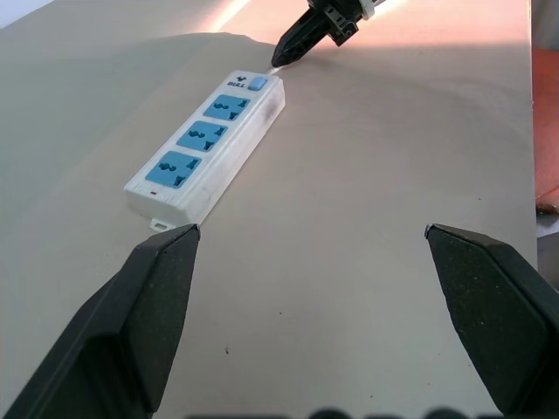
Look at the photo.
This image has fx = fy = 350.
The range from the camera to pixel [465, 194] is 25.8 cm.
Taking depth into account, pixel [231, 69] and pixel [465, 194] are 29.1 cm apart.
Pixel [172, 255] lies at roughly 8.0 cm from the camera.
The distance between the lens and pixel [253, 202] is 27.6 cm.
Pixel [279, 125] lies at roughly 33.3 cm from the camera.
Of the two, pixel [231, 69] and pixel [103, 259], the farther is pixel [231, 69].
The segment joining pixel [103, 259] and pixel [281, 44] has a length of 28.4 cm.
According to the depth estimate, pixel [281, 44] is 37.6 cm from the camera.
